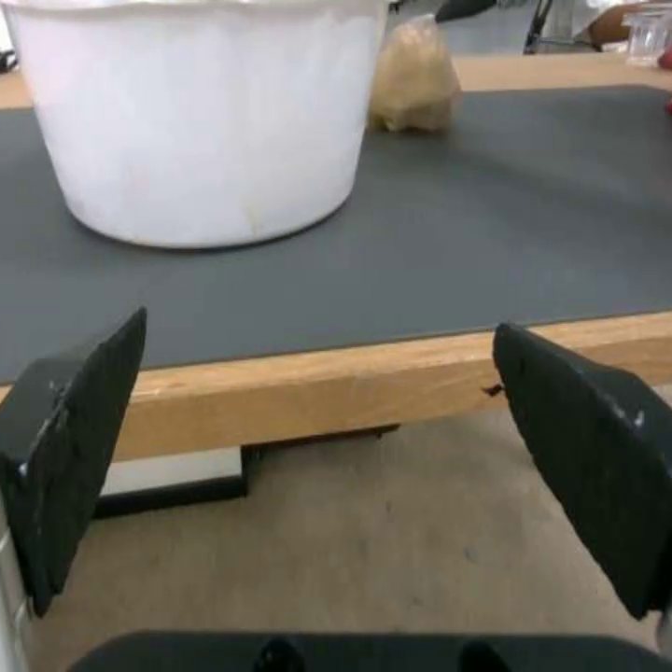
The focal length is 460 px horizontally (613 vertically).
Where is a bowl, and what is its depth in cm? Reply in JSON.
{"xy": [200, 113], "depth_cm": 21.6}
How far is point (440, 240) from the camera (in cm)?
26.3
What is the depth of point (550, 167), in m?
0.35
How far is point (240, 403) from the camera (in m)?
0.18
